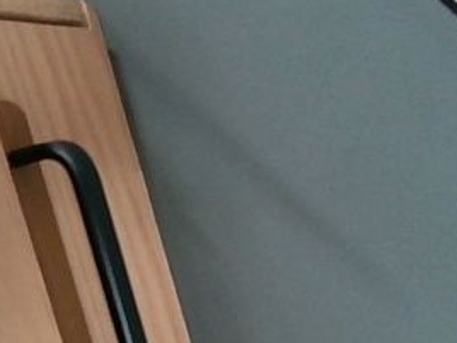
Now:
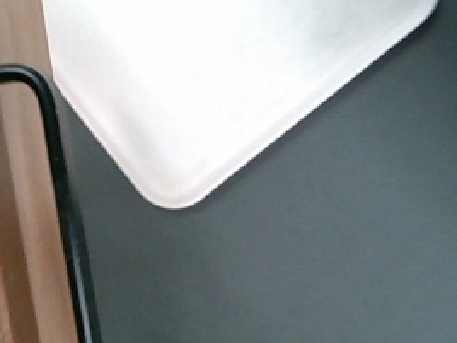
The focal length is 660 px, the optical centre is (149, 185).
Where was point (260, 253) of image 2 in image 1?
out of view
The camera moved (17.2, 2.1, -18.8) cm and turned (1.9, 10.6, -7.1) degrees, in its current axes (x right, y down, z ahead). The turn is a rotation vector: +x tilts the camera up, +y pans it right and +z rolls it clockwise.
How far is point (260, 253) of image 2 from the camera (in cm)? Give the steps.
Match in image 1: out of view, so can't triangulate
Estimated depth ≈ 51.0 cm
